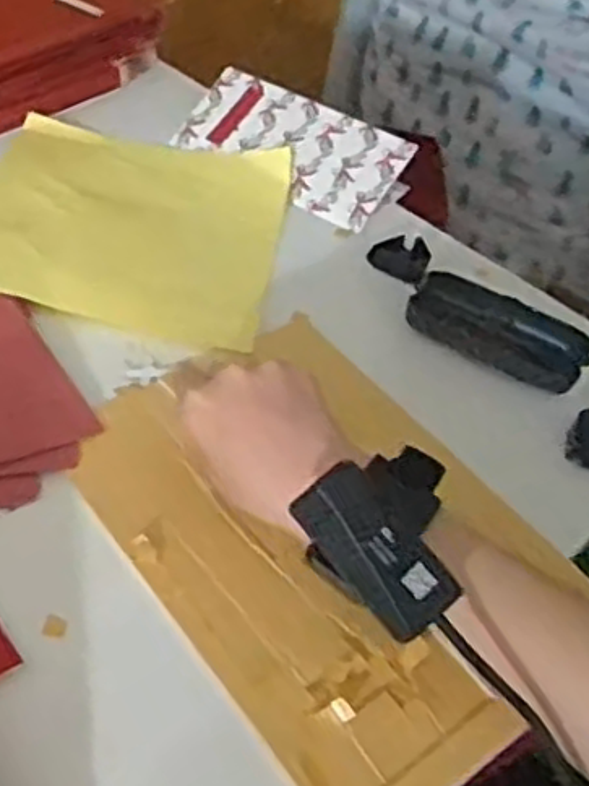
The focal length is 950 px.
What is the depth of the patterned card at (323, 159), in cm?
74.3
